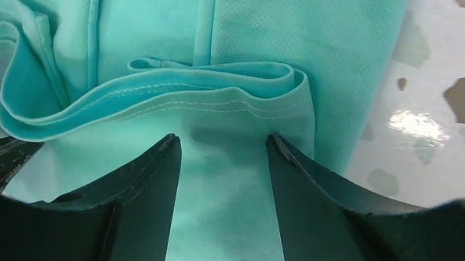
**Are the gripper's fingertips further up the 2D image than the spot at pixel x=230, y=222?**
Yes.

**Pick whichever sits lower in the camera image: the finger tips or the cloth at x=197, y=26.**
In the camera image, the finger tips appear lower than the cloth at x=197, y=26.

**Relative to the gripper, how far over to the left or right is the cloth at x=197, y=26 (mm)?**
From here, 12 mm left.

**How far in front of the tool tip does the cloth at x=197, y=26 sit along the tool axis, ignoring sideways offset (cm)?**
3.3 cm along the approach axis.

